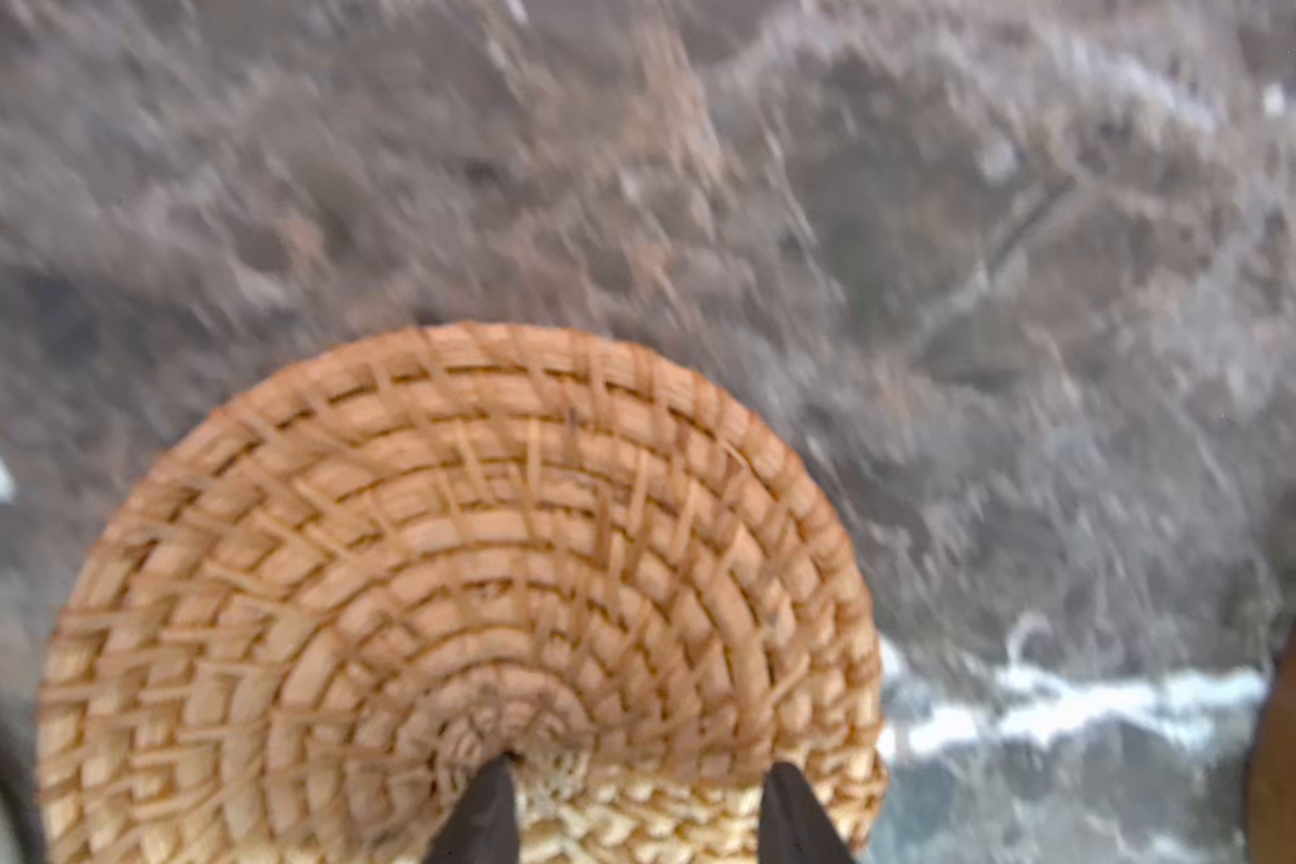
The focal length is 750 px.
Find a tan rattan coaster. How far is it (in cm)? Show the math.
Pixel: (480, 543)
Edge pixels: (43, 688), (878, 681)
Apparent size = √((878 − 43)² + (688 − 681)²) = 835 px
Actual size ≈ 10.3 cm
Depth = focal length × actual size ÷ apparent size = 750 × 10.3 ÷ 835 = 9.3 cm
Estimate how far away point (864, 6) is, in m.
0.09
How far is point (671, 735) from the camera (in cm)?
9.9
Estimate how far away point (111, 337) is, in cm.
8.4
